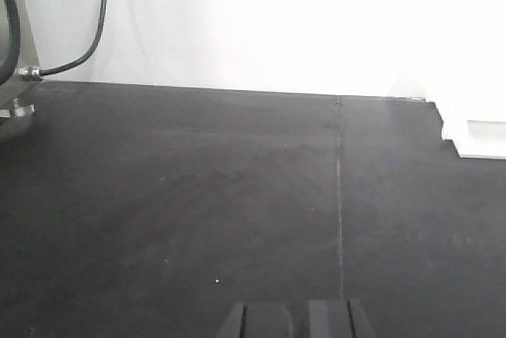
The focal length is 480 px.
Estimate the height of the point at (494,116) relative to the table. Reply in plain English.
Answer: Its height is 2.3 inches.
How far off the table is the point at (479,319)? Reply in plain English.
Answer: It's 0.0 inches up.
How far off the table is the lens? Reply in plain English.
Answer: It's 9.4 inches up.
